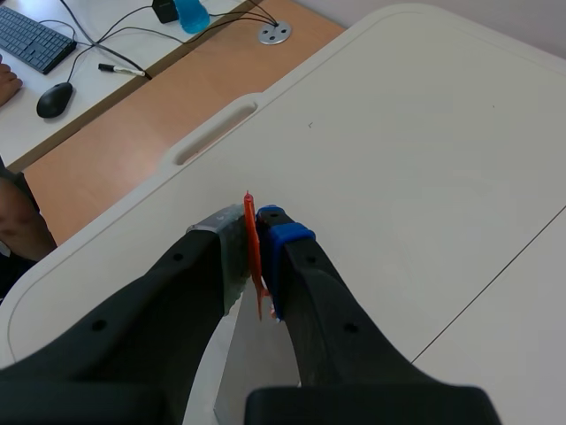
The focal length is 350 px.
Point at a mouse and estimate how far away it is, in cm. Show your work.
Pixel: (54, 101)
Endpoints: (40, 116), (71, 85)
Size in pixels = √((71 - 40)² + (116 - 85)²) = 44 px
True size ≈ 9.6 cm
Distance from the camera = focal length · true size / size in pixels = 350 · 9.6 / 44 = 76.4 cm
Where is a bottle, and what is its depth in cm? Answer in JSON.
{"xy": [193, 15], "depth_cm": 77.6}
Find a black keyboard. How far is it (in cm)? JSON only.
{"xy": [28, 40], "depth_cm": 90.1}
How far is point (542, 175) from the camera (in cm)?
26.1
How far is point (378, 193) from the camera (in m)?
0.28
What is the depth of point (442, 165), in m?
0.28
